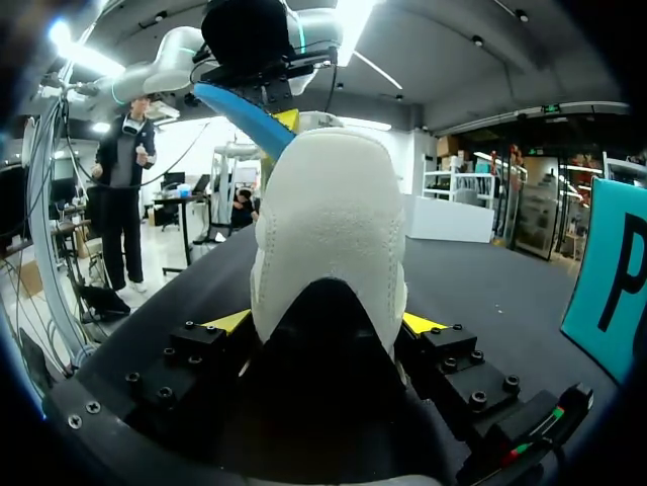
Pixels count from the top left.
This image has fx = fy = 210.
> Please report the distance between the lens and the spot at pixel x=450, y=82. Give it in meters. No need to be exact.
about 2.8 m
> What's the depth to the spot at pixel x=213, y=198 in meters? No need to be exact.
about 2.0 m
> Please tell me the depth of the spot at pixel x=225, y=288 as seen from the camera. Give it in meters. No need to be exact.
about 0.2 m
